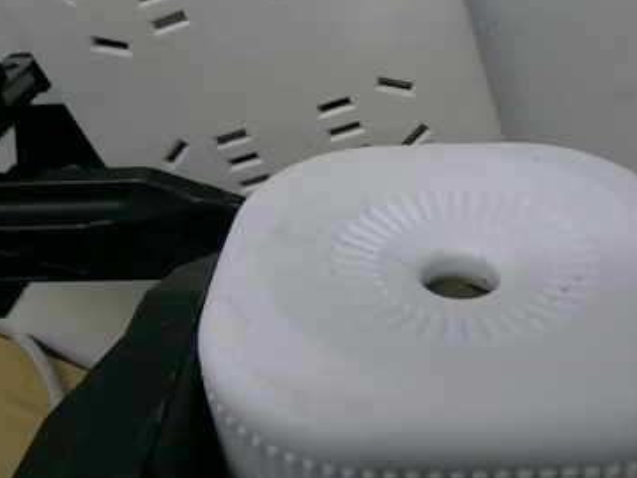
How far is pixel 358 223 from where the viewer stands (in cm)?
8.3

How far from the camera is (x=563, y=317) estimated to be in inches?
2.63

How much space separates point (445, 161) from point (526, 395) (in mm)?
40

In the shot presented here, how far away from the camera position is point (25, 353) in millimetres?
456

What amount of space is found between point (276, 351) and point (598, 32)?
0.485ft

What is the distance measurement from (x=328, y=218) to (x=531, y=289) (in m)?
0.026

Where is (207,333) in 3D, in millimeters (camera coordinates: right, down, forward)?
(-11, 9, 69)

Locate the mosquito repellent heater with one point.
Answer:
(471, 296)

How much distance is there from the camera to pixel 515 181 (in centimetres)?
8.7

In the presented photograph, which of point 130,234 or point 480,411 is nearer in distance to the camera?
point 480,411

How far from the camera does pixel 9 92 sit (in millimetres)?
180

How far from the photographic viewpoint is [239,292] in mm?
72

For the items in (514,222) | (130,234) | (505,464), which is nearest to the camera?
(505,464)

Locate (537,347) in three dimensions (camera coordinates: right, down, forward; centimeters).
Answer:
(2.0, 1.0, 6.4)

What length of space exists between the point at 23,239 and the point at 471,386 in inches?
4.77

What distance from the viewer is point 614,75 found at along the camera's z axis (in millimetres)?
179

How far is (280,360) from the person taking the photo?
0.064 metres

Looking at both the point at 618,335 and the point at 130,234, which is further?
the point at 130,234
